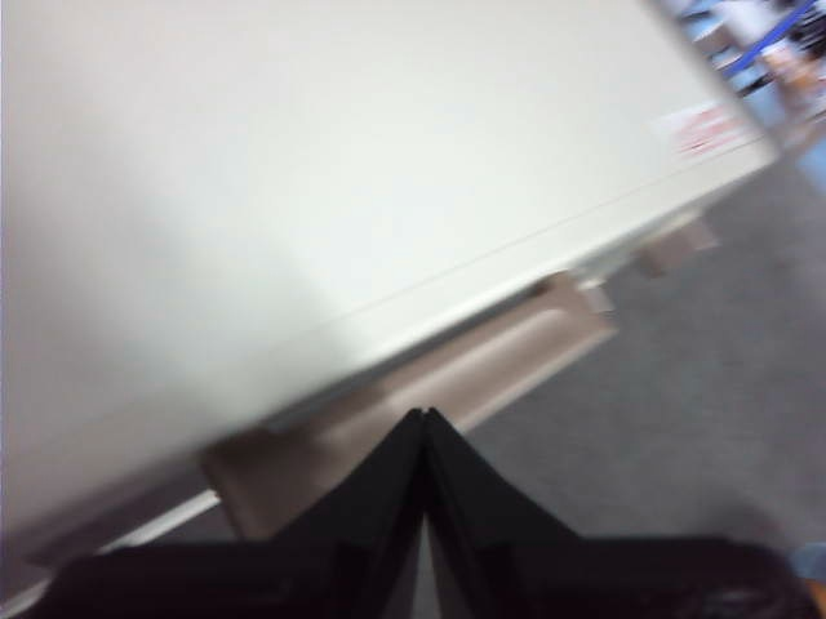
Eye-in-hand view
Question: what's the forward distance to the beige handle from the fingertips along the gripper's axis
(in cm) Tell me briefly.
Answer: 4.6 centimetres ahead.

